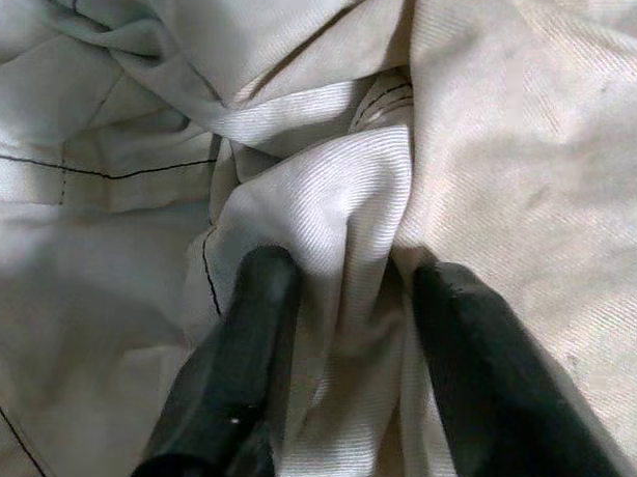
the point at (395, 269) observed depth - 10.3 cm
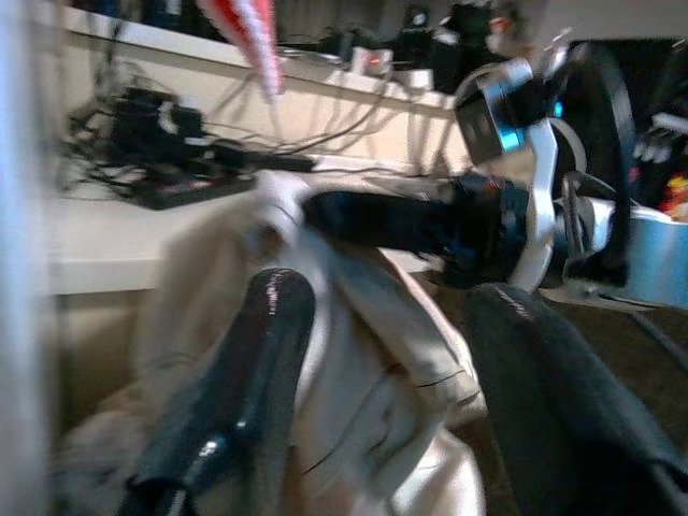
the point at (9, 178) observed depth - 16.8 cm
